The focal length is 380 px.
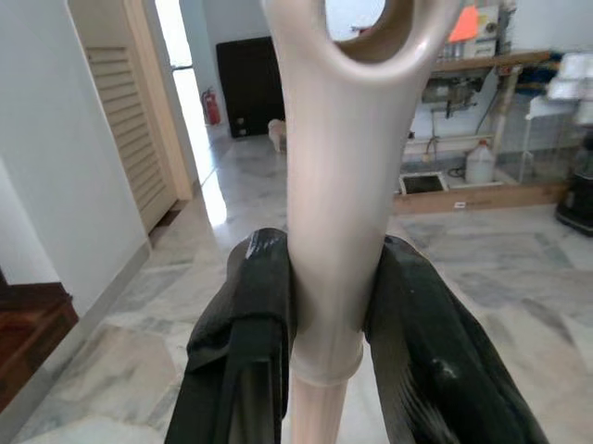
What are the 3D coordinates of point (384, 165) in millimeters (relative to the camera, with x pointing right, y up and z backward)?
(15, 10, -67)

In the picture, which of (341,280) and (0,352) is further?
(0,352)

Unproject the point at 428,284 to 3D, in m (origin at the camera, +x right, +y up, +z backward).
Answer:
(0.024, -0.012, -0.070)

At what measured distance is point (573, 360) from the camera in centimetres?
97.2

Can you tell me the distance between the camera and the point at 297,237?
0.077 m

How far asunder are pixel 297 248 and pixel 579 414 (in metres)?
1.088

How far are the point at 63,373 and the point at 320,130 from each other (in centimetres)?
134.6

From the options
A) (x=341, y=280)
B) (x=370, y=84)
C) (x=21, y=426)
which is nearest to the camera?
(x=370, y=84)

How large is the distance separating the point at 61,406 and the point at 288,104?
4.096 ft

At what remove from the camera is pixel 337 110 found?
6.0 cm

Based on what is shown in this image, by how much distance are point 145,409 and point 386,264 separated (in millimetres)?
1100

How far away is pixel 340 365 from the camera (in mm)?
101

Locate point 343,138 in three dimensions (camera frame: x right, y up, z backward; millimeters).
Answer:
(7, 14, -63)

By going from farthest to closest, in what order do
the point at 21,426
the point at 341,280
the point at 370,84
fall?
the point at 21,426, the point at 341,280, the point at 370,84

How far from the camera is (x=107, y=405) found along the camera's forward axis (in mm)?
997

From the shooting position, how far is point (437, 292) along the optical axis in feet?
0.221

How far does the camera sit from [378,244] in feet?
0.257

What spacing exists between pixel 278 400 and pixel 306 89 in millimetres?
52

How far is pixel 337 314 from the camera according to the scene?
0.282 feet

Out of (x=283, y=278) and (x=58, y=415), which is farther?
(x=58, y=415)

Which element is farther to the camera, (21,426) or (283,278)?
(21,426)

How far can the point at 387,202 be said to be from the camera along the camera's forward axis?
0.240ft
